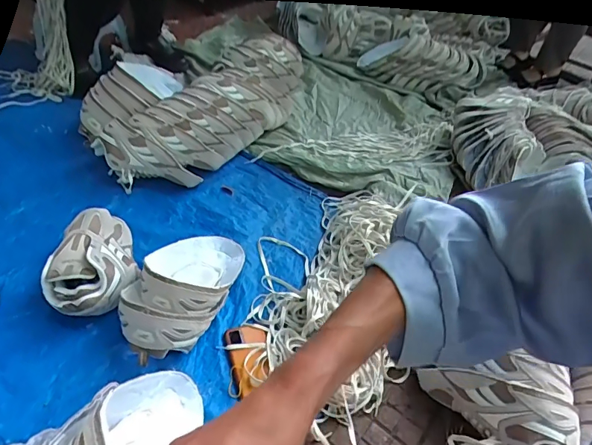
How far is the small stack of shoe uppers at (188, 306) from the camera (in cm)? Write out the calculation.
Edges: (226, 237), (140, 360)
Physical size ≈ 28.5 cm
Size in pixels = √((226 - 140)² + (360 - 237)²) = 150 px
Focal length ≈ 430 px
Depth = focal length × physical size / size in pixels = 430 × 28.5 / 150 = 81.7 cm
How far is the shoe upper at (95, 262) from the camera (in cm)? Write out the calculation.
Edges: (122, 220), (62, 313)
Physical size ≈ 21.7 cm
Size in pixels = √((122 - 62)² + (313 - 220)²) = 111 px
Depth = focal length × physical size / size in pixels = 430 × 21.7 / 111 = 84.1 cm
